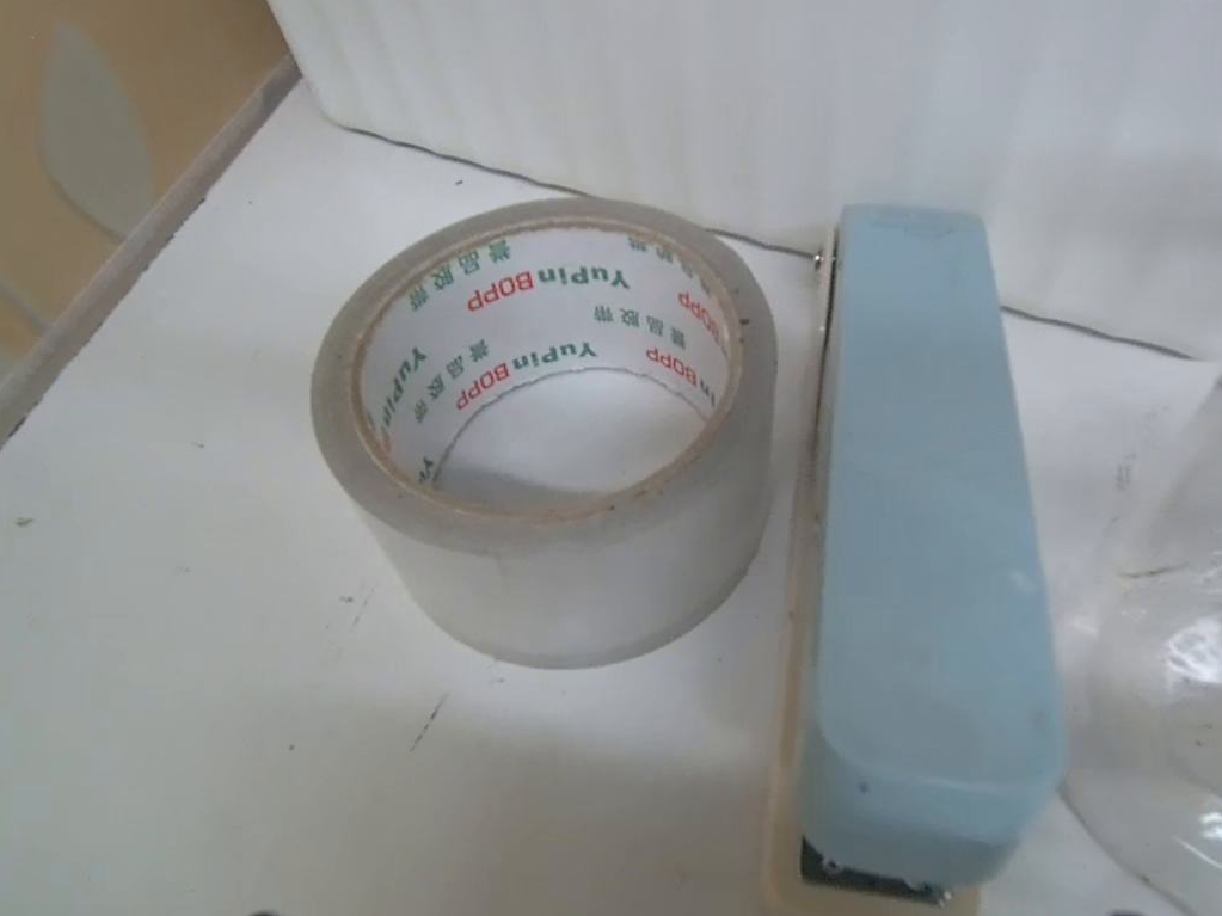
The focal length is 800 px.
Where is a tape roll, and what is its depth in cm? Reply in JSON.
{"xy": [553, 287], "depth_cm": 19.9}
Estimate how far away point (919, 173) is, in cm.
20.6
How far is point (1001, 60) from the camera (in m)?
0.179
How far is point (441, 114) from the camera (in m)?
0.255
